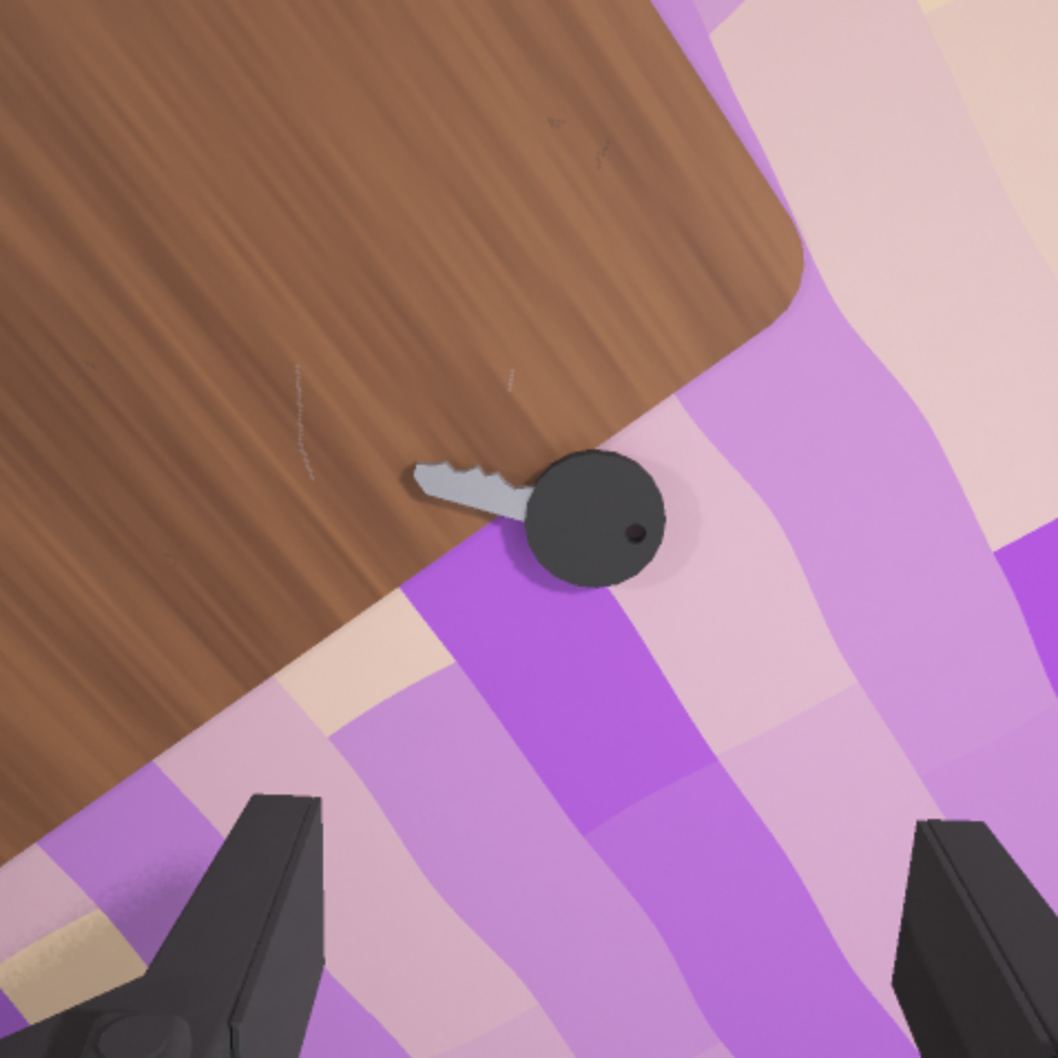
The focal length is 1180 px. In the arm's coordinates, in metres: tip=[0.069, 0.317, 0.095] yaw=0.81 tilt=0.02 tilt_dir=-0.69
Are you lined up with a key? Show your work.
Key: at (569, 512)
Spot straight below the gripper: (585, 555)
Offset right in the picture ≈ -0.003 m
Offset up in the picture ≈ 0.009 m
Picture right, in the arm's axes = (cos(yaw), sin(yaw)) = (cos(0.81), sin(0.81)) = (0.689, 0.724)
Picture up, in the arm's axes = (-sin(yaw), cos(yaw)) = (-0.724, 0.689)
Move = offset right × picture right + offset up × picture up = -0.003 × (0.689, 0.724) + 0.009 × (-0.724, 0.689) = (-0.009, 0.004) m
Target = tip + move = (0.069, 0.317) + (-0.009, 0.004) = (0.060, 0.321) m
Distance to move = √((-0.009)² + 0.004²) = 0.010 m
Lined up (within 0.02 m)? 0.010 < 0.02, so yes
